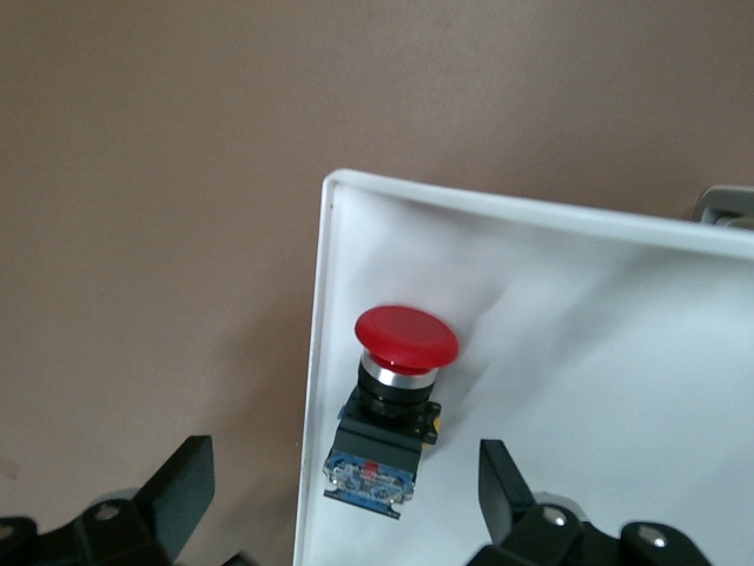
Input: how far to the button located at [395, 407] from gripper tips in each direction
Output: 1.7cm to the right, 1.2cm up, 1.1cm forward
